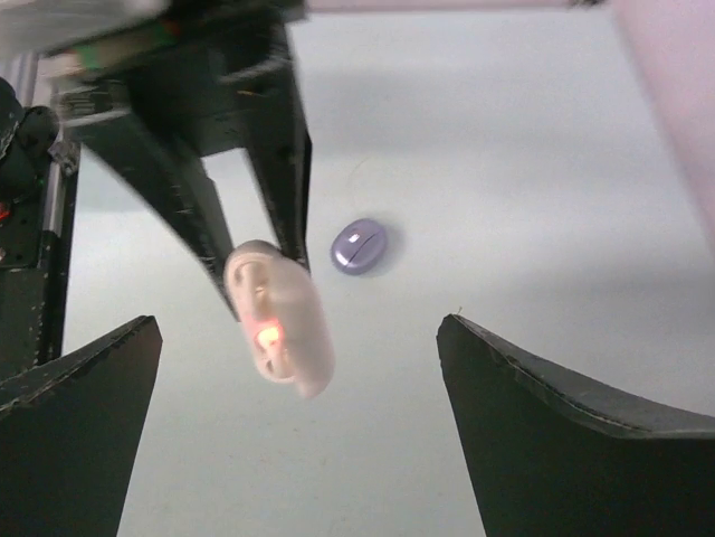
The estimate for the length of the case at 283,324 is 6.7 cm.
